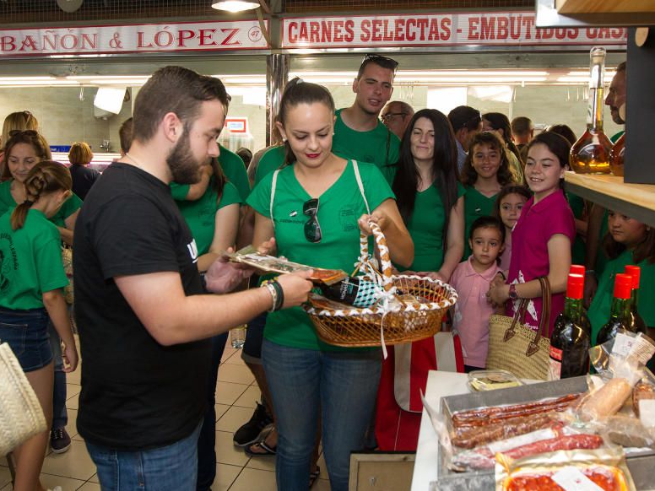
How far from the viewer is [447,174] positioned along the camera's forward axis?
3311 mm

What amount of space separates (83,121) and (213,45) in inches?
92.0

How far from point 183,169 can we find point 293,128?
0.68 meters

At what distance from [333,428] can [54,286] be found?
1381 mm

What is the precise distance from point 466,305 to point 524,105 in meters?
3.58

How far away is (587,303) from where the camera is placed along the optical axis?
3.23 meters

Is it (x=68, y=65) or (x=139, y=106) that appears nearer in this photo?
(x=139, y=106)

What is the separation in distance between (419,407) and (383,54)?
3.81m

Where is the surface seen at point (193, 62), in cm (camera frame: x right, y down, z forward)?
(-130, -178, 630)

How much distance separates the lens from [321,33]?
231 inches

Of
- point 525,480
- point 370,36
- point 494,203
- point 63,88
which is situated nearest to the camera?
point 525,480

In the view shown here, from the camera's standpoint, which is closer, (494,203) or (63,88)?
(494,203)

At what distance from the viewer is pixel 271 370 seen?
2.46m

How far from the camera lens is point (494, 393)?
166 centimetres

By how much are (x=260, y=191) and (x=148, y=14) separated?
4.59 m

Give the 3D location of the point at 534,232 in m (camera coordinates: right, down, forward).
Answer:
(0.94, -0.06, 3.00)

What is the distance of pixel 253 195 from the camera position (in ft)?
8.41

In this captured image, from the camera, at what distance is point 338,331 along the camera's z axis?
6.71ft

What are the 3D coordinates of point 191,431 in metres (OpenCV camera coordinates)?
(-0.39, 0.53, 1.85)

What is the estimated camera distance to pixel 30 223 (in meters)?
2.85

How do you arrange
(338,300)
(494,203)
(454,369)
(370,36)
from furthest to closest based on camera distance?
(370,36)
(494,203)
(454,369)
(338,300)

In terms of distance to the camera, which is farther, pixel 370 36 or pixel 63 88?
pixel 63 88

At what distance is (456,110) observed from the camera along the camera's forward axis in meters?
5.25
